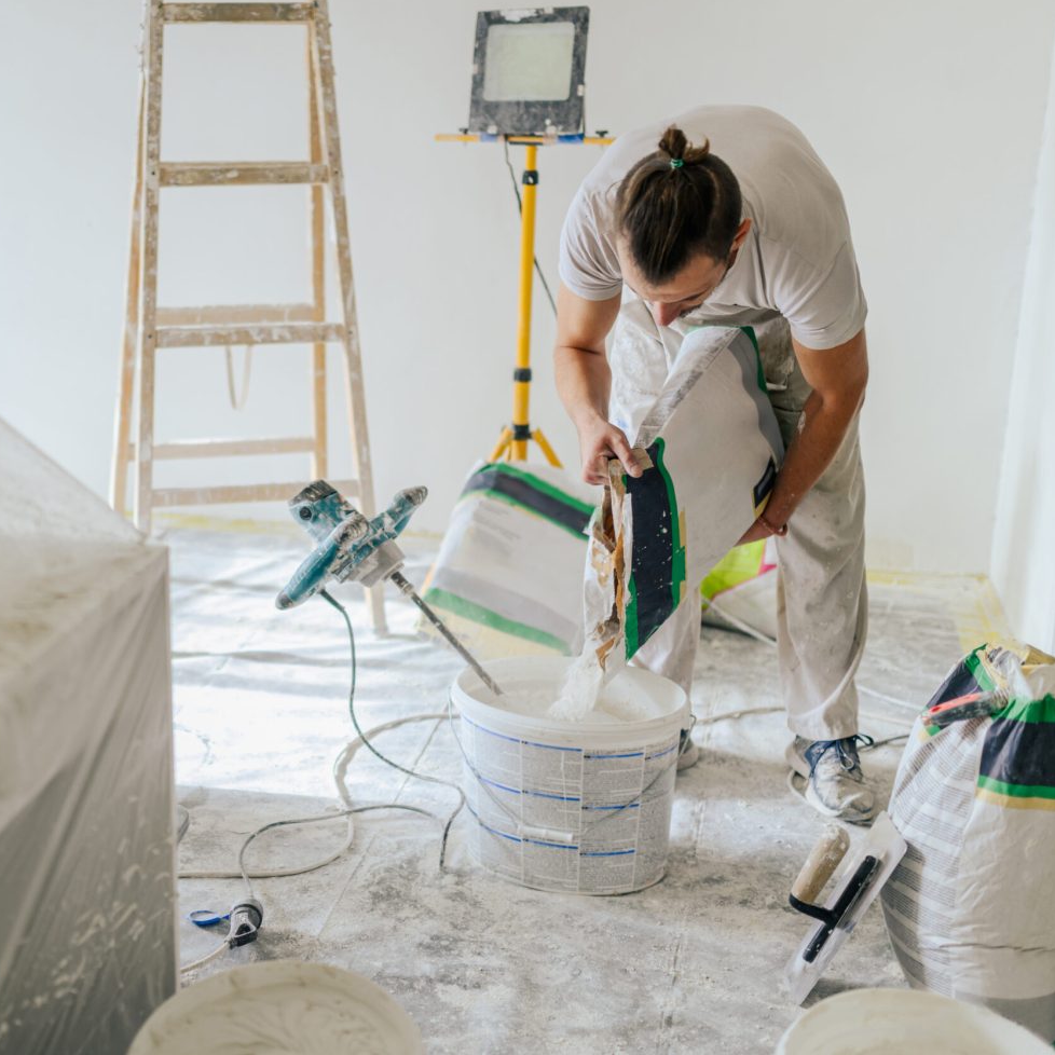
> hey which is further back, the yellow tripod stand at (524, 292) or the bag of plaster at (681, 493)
yellow tripod stand
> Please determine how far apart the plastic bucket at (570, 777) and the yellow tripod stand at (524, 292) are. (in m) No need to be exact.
1.8
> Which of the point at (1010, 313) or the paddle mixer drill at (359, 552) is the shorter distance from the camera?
paddle mixer drill at (359, 552)
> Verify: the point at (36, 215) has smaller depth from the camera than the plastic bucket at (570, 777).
No.
